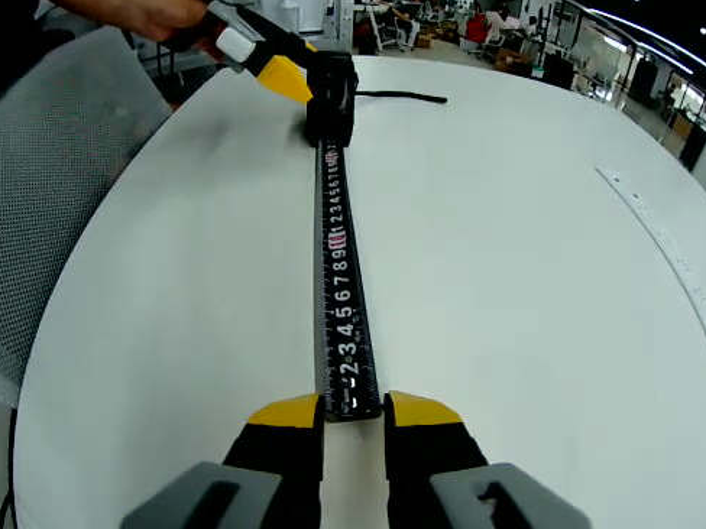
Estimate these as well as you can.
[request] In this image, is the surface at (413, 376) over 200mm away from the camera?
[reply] No
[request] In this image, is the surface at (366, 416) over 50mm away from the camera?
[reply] Yes
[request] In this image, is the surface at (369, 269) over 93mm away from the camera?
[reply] Yes
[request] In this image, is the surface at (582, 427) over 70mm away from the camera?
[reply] Yes
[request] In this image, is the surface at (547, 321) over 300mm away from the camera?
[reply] No
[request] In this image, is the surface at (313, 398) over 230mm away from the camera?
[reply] No
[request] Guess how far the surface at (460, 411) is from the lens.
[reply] It's about 129mm away.
